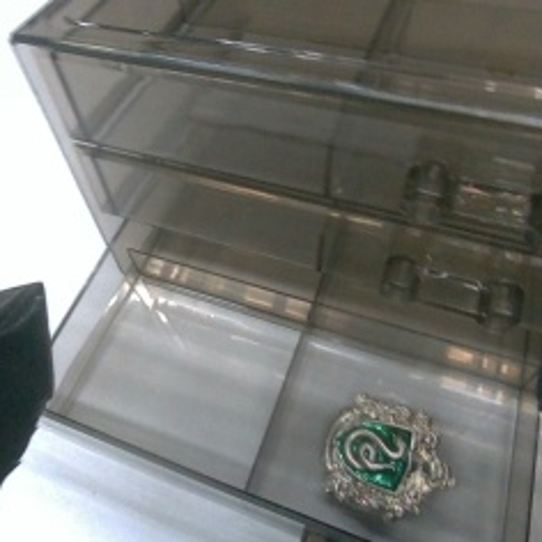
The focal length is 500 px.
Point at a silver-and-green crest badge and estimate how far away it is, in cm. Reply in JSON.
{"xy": [386, 467], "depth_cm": 15.2}
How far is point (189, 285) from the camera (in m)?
0.201
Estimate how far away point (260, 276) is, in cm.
17.8
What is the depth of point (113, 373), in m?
0.184
